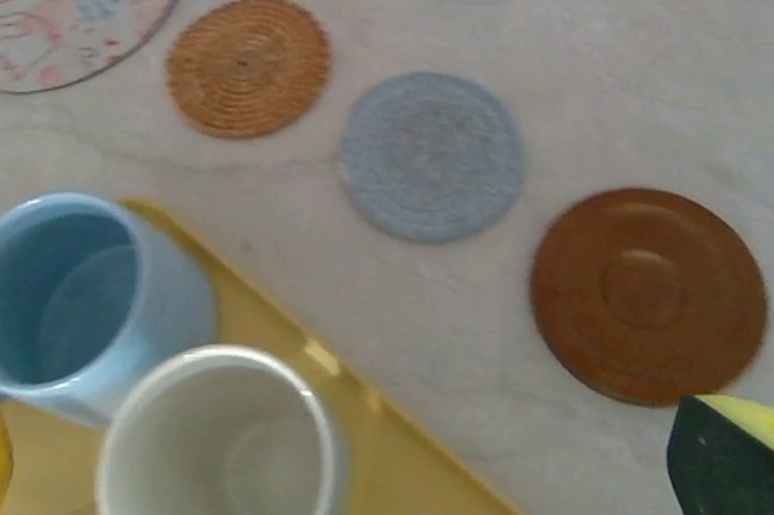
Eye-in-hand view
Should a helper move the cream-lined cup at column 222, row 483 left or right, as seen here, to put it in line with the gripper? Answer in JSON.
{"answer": "right"}
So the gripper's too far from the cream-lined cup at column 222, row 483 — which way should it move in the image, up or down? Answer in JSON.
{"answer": "down"}
